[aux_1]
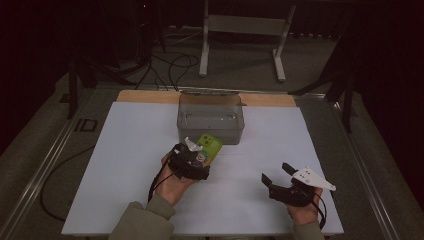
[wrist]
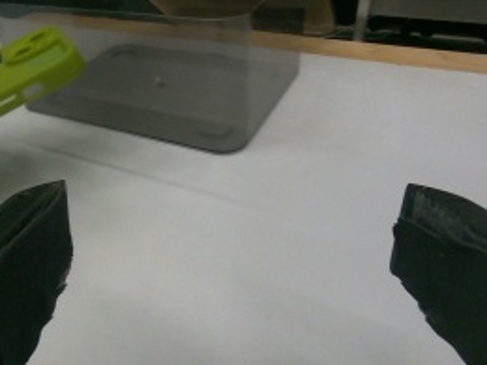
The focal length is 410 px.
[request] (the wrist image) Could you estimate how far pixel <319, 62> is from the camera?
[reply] 0.414 meters
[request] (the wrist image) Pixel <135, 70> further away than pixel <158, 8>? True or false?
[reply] false
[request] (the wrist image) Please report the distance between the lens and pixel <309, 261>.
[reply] 0.223 meters
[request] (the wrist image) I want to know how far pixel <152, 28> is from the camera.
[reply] 0.251 meters
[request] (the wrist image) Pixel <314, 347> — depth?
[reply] 0.186 meters
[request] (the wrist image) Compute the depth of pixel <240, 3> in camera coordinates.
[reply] 0.400 meters
